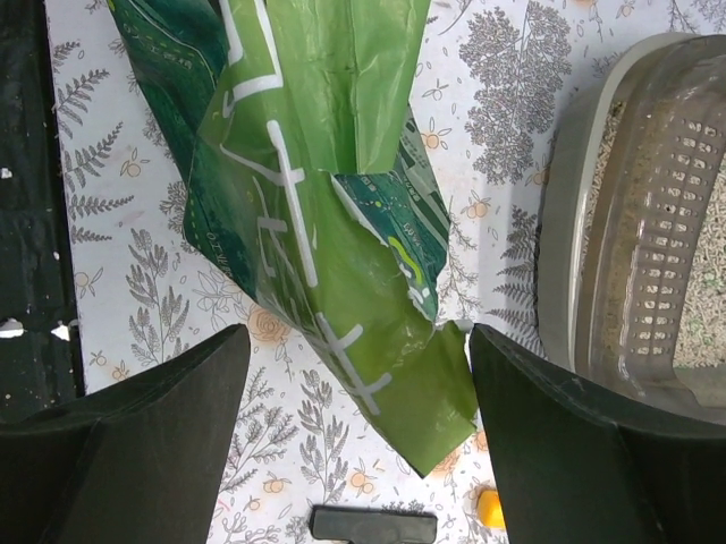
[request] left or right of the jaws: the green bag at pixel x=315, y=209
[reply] Left.
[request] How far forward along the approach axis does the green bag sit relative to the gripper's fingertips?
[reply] 0.9 cm.
